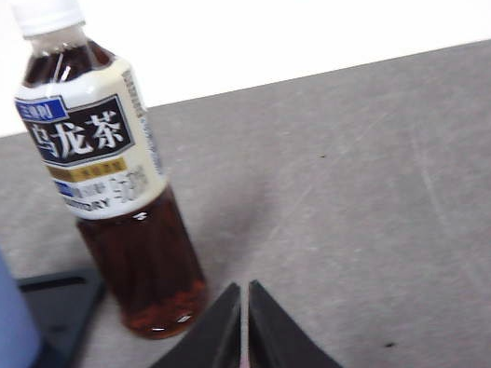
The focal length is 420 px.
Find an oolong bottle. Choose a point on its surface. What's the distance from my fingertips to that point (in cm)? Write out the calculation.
Where the fingertips would meet: at (245, 295), depth ≈ 12.3 cm
Oolong bottle: at (115, 172), depth ≈ 23.0 cm
Ahead = object depth − fingertip depth = 23.0 − 12.3 = 10.7 cm
Right of the fingertips ≈ -7.0 cm
Down from the fingertips ≈ -4.2 cm
Total distance = √(ahead² + right² + down²) = √(10.7² + (-7.0)² + (-4.2)²) = 13.5 cm
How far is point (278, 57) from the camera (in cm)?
65.9
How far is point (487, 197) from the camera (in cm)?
33.3
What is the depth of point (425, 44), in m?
0.651
